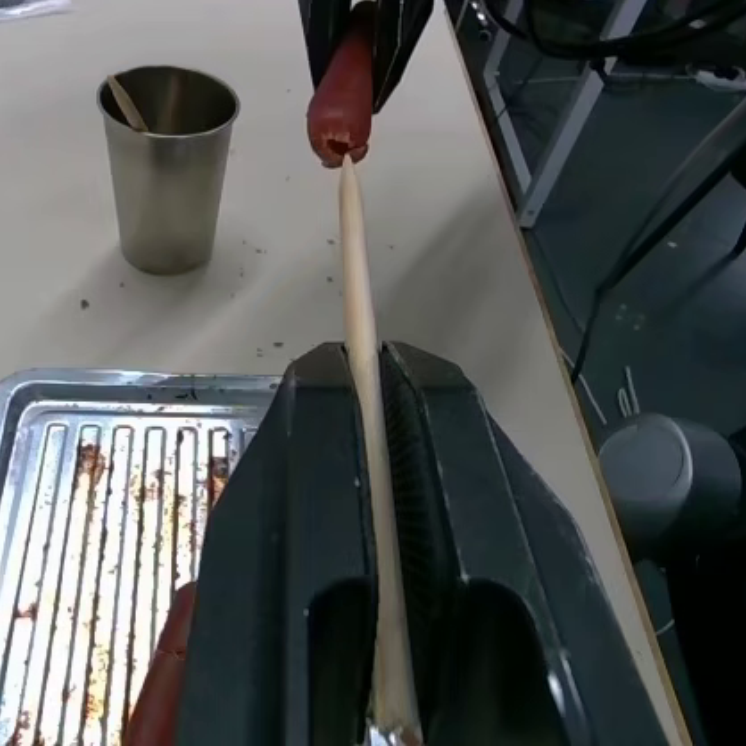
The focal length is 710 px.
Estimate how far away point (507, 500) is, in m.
0.065
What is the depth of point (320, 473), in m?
0.066
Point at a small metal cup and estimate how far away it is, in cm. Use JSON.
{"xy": [168, 166], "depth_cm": 29.0}
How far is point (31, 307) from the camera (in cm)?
30.8
